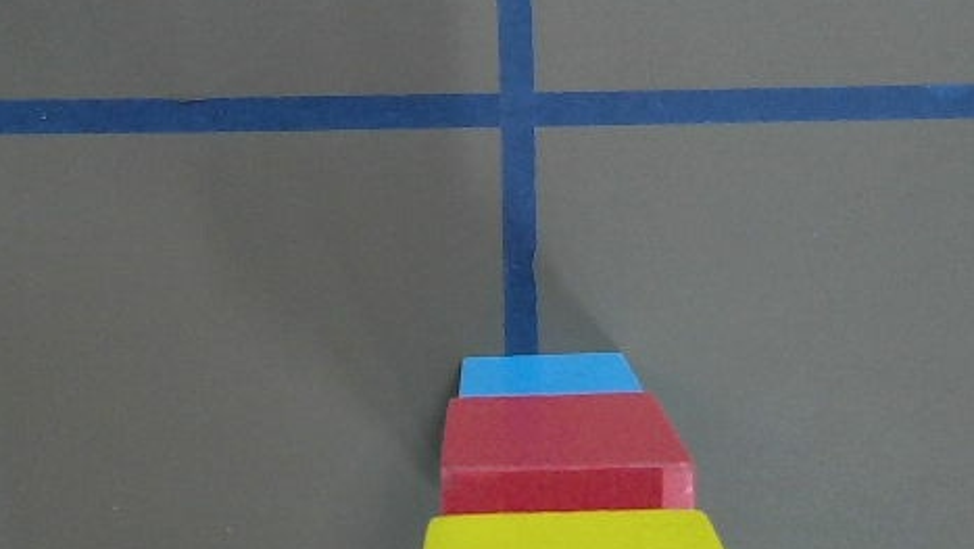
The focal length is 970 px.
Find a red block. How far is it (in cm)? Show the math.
Location: (520, 454)
Edges: (442, 455), (684, 450)
Size in the image = √((684 − 442)² + (455 − 450)²) = 242 px
Physical size ≈ 5.1 cm
Distance from the camera = focal length × physical size / size in the image = 970 × 5.1 / 242 = 20.4 cm
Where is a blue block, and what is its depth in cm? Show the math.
Location: (520, 372)
Edges: (461, 378), (632, 372)
Size in the image = √((632 − 461)² + (378 − 372)²) = 171 px
Physical size ≈ 4.7 cm
Distance from the camera = focal length × physical size / size in the image = 970 × 4.7 / 171 = 26.7 cm
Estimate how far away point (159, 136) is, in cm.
28.1
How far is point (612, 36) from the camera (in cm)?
28.1
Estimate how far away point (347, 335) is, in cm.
28.6
